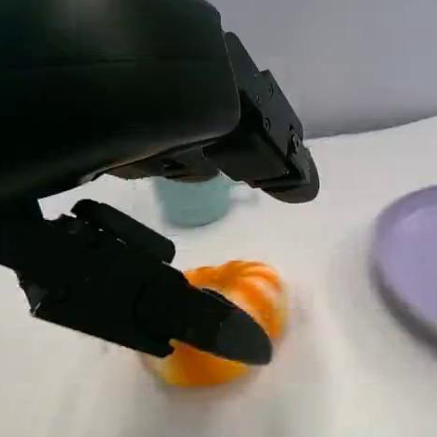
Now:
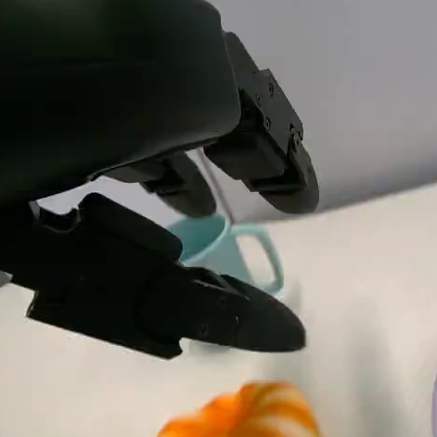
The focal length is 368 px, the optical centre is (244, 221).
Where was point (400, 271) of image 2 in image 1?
[338, 176]
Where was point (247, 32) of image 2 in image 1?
out of view
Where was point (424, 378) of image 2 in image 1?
[361, 235]
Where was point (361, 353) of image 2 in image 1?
[313, 224]
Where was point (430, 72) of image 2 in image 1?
[373, 27]
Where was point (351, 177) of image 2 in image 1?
[298, 108]
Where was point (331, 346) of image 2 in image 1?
[289, 221]
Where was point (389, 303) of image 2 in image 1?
[332, 195]
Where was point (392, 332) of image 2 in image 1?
[336, 212]
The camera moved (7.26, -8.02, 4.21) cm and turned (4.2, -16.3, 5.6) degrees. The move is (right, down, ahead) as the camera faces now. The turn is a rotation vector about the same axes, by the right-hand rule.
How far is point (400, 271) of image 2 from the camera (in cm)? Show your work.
In image 1: (338, 176)
Lens distortion: small
With the camera's turn undone = (338, 176) rotated by (-4.2, 16.3, -5.6) degrees = (456, 184)
Disparity in y = 184 - 271 = -87 px
Pixels from centre = 184 - 221 = -37 px
Depth = (focal length × move down - pixels from centre × move ahead) / disparity = (368 × (-8.02) - (-37) × 4.21) / (-87) = (-2951.36 - (-155.77)) / (-87) = -2795.59 / (-87) = 32.1 cm
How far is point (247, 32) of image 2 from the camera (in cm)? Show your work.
In image 1: out of view, so can't triangulate
Depth ≈ 34.5 cm
